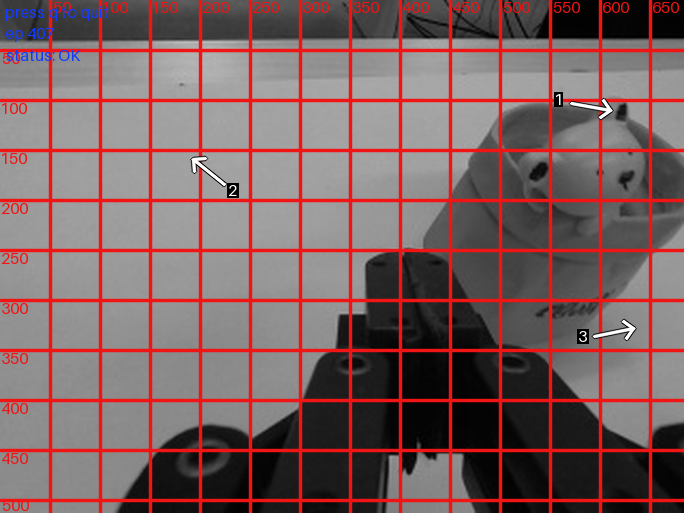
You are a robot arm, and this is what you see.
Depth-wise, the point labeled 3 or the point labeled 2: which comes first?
The point labeled 3
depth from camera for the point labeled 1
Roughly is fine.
Roughly 11 centimetres
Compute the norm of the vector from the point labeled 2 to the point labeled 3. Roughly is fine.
Roughly 23 centimetres
